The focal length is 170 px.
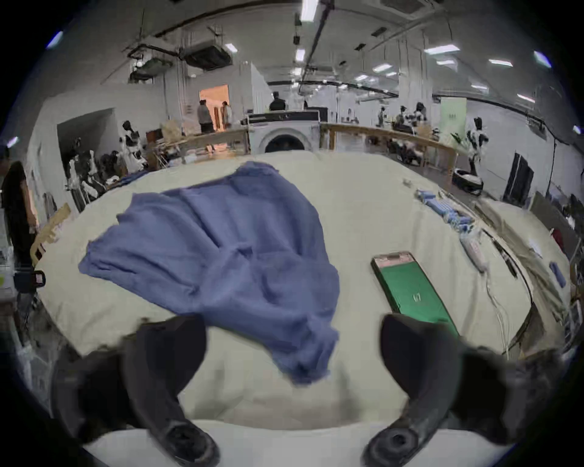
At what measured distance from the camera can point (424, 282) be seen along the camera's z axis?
195 millimetres

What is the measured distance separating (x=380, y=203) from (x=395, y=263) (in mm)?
220

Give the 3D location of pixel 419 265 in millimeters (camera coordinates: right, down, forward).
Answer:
(199, 50, 220)

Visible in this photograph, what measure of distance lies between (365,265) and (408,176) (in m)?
0.62

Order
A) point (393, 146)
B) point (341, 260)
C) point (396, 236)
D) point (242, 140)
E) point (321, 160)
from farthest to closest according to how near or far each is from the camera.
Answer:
point (393, 146) → point (242, 140) → point (321, 160) → point (396, 236) → point (341, 260)

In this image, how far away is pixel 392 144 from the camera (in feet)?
13.22

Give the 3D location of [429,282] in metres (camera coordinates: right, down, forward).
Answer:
(0.201, 0.071, 0.194)

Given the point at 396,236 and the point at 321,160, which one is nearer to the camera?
the point at 396,236

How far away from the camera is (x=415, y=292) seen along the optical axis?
18.5cm

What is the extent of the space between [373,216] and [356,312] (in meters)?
0.23

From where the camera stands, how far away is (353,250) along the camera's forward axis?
268 millimetres

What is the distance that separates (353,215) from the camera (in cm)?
35.3

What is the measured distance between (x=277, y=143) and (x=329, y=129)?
457 millimetres

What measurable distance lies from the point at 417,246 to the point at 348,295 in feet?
0.60

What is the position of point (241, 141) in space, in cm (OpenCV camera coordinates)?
(-47.9, -87.6, 145.0)

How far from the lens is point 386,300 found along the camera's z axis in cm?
19.1

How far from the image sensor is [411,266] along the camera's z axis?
221 mm

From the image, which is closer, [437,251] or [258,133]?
[437,251]

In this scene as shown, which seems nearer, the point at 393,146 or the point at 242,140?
the point at 242,140

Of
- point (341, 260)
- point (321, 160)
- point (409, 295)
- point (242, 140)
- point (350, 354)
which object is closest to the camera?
point (350, 354)

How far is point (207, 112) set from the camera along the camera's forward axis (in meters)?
3.81

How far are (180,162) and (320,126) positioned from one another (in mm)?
3453

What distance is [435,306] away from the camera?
0.16 m
